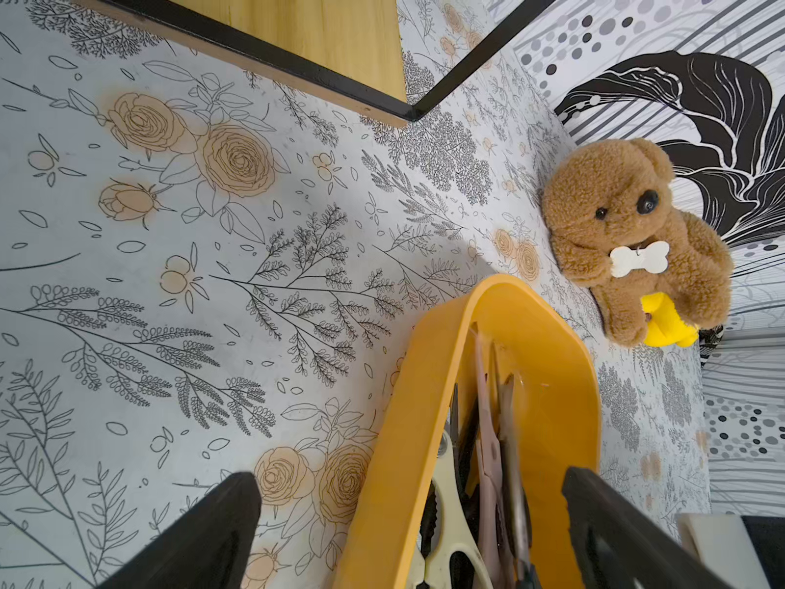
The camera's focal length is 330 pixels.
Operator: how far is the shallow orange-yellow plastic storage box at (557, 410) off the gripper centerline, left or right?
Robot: right 127 millimeters
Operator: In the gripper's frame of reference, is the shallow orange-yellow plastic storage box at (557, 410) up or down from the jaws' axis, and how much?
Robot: down 115 millimeters
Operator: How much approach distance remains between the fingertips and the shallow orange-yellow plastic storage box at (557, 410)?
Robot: 143 millimeters
